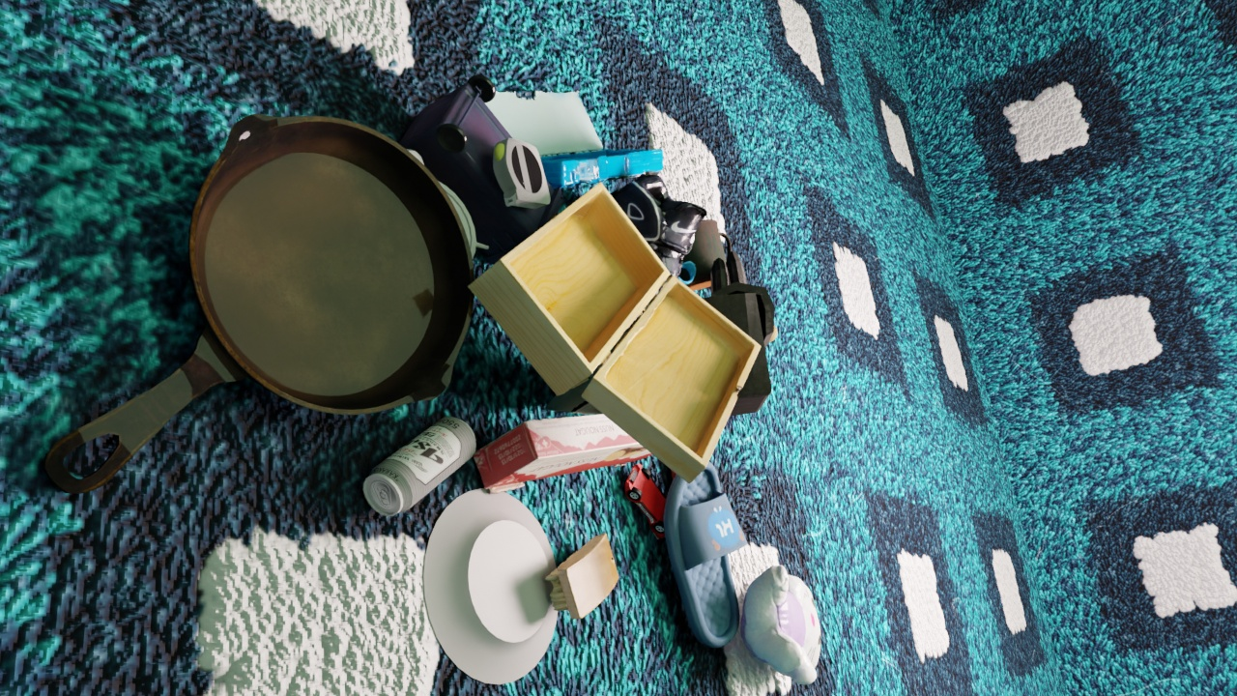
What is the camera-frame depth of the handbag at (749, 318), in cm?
113.6
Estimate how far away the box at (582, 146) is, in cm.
106.3
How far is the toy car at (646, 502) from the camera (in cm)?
101.9
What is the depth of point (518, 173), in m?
0.838
